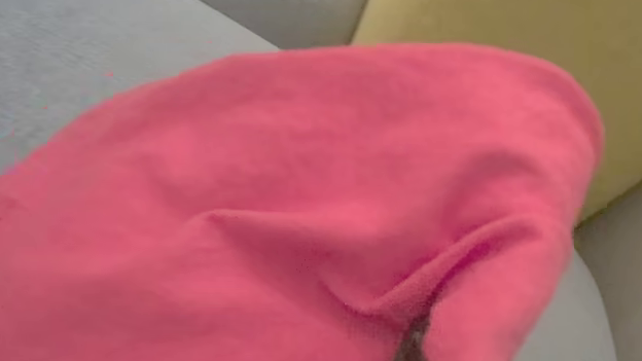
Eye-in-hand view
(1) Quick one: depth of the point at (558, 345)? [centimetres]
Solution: Approx. 34.7 centimetres
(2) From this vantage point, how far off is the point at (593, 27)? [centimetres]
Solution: Approx. 38.7 centimetres
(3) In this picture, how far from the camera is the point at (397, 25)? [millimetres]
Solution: Approx. 470 millimetres
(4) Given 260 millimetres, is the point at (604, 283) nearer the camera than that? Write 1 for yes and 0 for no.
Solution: 0
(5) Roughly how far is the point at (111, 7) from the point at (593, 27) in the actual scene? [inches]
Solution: Approx. 12.9 inches
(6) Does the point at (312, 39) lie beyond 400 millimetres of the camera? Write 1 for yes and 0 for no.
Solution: 1
